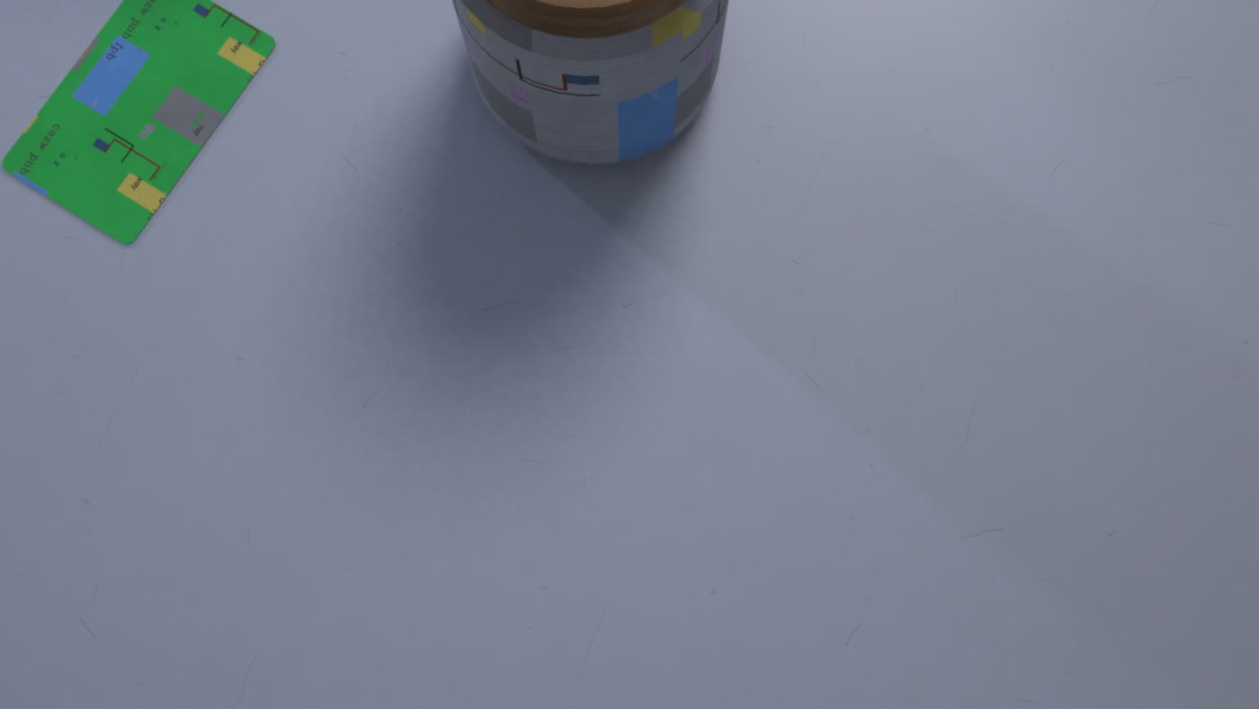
Determine whether pixel (556,91) or the card at (138,110) is closer to the camera.
Answer:
It's pixel (556,91).
Taking 300 mm as the threshold, is pixel (159,203) beyond it from the camera?
Answer:
Yes.
Estimate the camera's range to pixel (816,433). Roughly is fine.
Answer:
Roughly 413 mm from the viewpoint.
